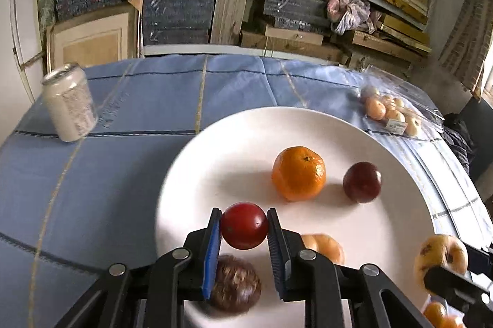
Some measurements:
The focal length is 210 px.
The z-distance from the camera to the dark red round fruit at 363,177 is 17.0 centimetres.
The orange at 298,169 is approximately 4.5 centimetres in width.
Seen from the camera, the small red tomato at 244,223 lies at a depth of 10.6 centimetres.
